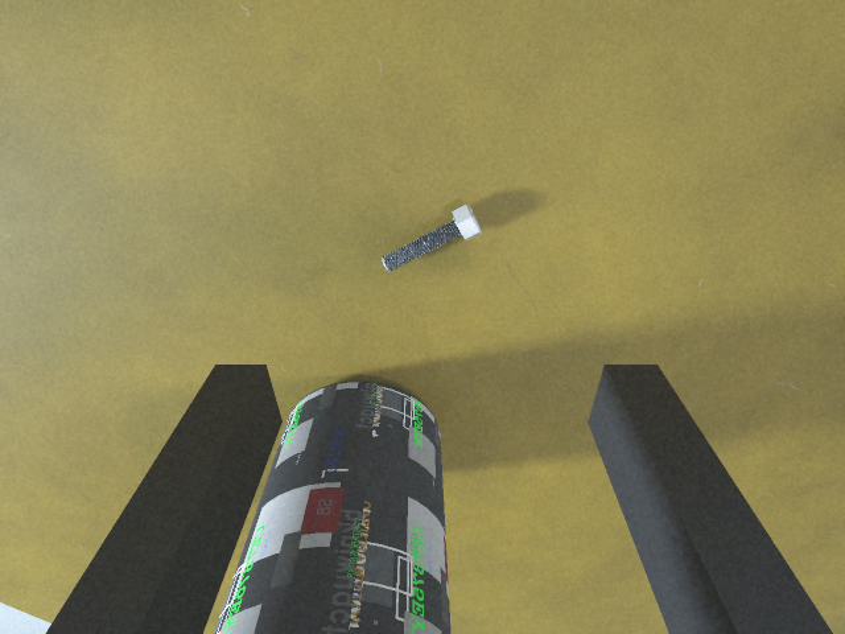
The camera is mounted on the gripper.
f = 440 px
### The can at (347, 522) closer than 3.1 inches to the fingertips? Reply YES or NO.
YES

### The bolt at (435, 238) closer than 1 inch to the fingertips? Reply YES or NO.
NO

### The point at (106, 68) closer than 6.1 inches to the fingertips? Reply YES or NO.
YES

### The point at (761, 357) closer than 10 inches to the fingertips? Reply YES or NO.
YES

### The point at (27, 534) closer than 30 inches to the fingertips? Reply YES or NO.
YES

